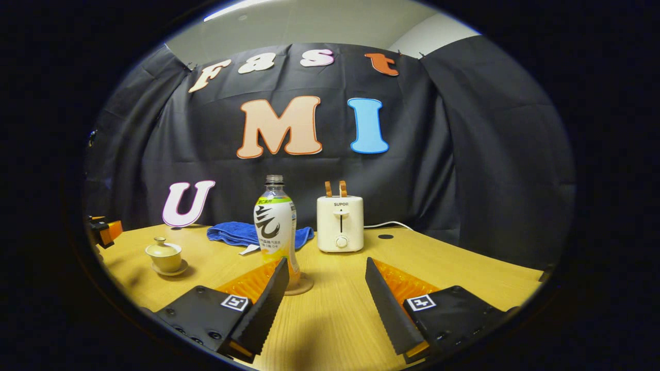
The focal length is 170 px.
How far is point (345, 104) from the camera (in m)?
0.70
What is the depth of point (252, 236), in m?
0.49
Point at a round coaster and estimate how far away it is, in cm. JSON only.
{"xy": [306, 282], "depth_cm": 27.1}
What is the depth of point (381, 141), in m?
0.70
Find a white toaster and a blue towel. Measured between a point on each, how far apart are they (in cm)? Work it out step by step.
White toaster: pixel (340, 210), depth ≈ 43.5 cm
Blue towel: pixel (234, 232), depth ≈ 48.5 cm
Offset across the image ≈ 37.0 cm
Depth offset = 48.5 − 43.5 = 5.0 cm
Straight-line distance = √(offset across the image² + depth offset²) = √(37.0² + 5.0²) = 37.3 cm
